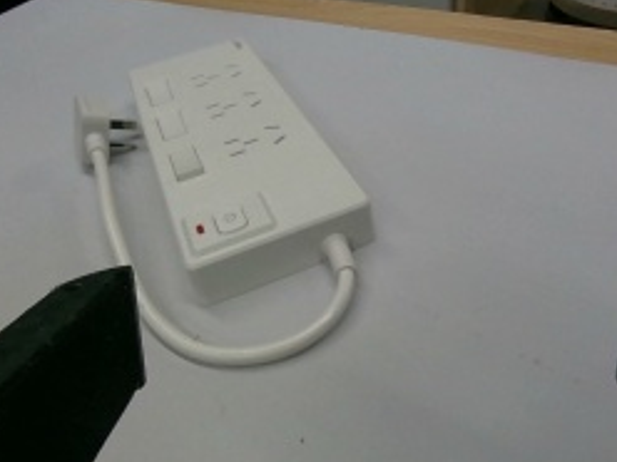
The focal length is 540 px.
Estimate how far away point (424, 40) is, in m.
0.40
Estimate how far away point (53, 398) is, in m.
0.07
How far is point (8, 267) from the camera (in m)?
0.28
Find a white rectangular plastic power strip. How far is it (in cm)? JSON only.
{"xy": [262, 192], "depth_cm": 25.4}
